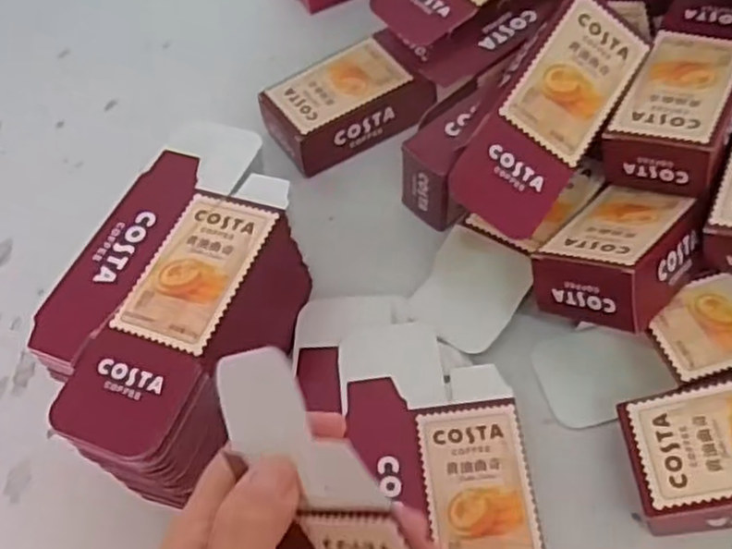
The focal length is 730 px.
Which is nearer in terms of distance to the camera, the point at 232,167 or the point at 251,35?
the point at 232,167

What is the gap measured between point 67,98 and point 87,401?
0.965 feet

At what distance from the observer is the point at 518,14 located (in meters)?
0.484

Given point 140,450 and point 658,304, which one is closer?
point 140,450

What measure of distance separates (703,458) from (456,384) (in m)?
0.120

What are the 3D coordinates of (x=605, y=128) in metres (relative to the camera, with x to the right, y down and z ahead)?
(0.129, -0.078, 0.395)

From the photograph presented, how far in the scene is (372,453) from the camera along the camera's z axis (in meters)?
0.367

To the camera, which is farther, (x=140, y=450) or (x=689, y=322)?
(x=689, y=322)

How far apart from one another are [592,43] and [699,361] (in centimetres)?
17.8

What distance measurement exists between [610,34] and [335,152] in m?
0.180

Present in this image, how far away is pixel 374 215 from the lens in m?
0.467

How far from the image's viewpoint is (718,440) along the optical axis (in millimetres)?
329

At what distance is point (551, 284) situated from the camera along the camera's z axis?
373 mm

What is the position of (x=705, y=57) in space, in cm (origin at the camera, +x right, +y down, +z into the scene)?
(18.8, -12.0, 40.7)

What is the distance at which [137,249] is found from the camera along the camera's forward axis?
1.225 ft

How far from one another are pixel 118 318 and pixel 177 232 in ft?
0.180

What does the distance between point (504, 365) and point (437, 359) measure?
1.56 inches

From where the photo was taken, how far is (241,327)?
36.0 centimetres

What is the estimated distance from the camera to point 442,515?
13.78 inches

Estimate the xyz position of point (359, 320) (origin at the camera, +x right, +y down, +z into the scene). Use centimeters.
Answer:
(-0.4, 2.6, 41.4)

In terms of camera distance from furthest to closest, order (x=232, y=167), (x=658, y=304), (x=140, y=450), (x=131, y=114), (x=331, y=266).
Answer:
(x=131, y=114), (x=331, y=266), (x=232, y=167), (x=658, y=304), (x=140, y=450)

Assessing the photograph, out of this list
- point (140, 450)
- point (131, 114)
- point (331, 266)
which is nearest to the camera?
point (140, 450)

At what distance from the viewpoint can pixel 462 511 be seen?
1.150 feet
